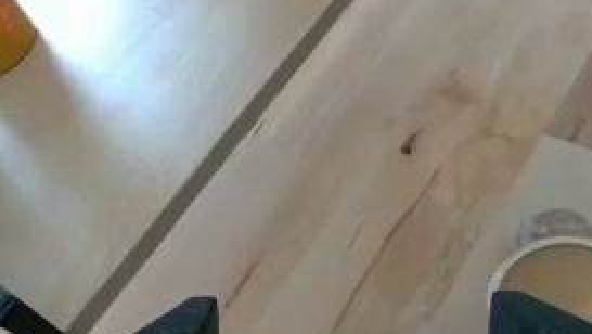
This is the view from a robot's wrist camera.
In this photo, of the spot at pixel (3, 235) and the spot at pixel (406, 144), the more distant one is the spot at pixel (406, 144).
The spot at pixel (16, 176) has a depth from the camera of 12.5 inches.
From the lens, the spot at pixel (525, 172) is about 16.5 inches away.
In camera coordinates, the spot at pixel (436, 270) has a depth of 15.6 inches.
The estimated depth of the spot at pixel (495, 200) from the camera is 16.3 inches.
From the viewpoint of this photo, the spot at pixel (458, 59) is 19.0 inches away.
